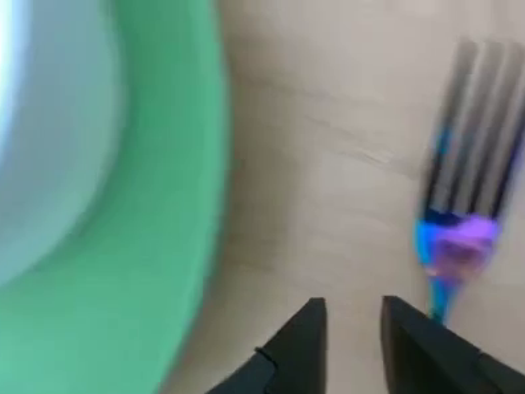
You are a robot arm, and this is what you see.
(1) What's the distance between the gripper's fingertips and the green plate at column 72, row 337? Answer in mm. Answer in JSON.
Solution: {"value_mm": 115}
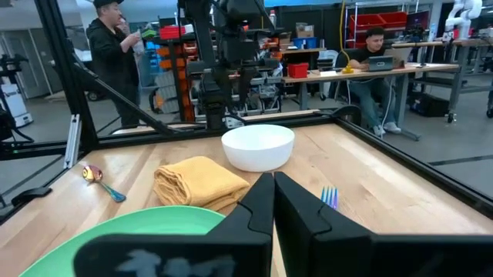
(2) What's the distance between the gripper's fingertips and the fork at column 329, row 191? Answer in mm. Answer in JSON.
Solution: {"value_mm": 322}
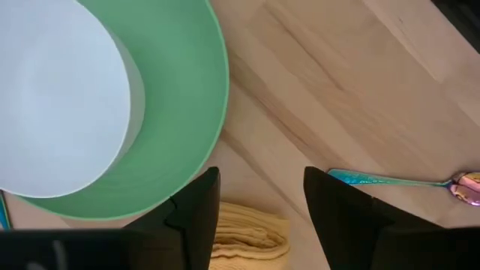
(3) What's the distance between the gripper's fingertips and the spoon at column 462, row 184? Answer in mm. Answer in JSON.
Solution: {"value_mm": 239}
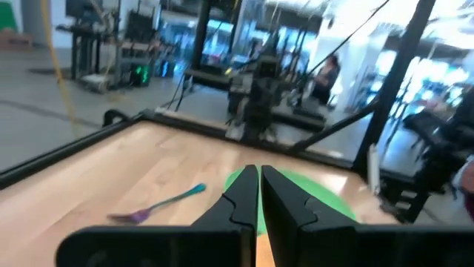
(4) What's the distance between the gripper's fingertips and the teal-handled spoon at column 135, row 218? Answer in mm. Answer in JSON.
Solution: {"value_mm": 321}
